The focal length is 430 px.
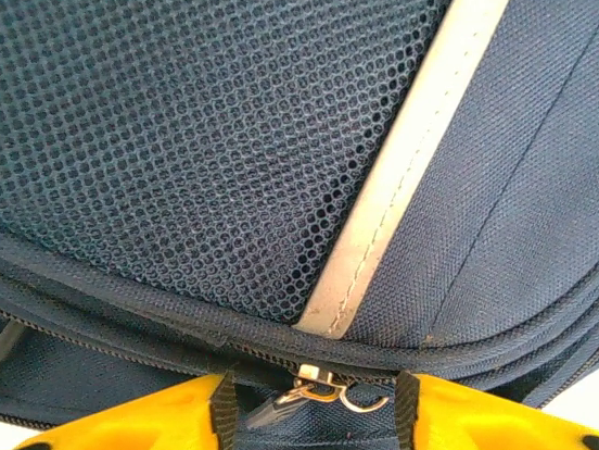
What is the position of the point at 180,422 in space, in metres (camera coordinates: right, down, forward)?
(-0.020, 0.033, 0.070)

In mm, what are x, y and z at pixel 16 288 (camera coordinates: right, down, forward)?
(-52, 12, 79)

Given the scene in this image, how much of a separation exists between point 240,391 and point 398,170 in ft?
0.209

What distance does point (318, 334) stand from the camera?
90 mm

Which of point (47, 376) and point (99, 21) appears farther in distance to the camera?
point (47, 376)

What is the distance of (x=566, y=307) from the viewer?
113 millimetres

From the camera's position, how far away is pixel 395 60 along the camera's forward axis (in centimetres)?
7.8

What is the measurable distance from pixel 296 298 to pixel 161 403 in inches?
1.28

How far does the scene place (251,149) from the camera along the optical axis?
0.256 feet

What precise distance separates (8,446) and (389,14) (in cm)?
16.8

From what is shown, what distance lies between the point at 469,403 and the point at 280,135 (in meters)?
0.058

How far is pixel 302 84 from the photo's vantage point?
7.7cm

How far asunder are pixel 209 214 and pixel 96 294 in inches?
0.98

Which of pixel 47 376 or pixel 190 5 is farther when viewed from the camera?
pixel 47 376

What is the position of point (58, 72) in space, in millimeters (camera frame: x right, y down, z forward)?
(-38, -24, 68)

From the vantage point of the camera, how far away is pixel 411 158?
0.083 metres

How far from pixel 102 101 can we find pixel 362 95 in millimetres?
45

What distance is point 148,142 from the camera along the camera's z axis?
0.073m

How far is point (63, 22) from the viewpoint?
67 mm

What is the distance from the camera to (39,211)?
72 millimetres
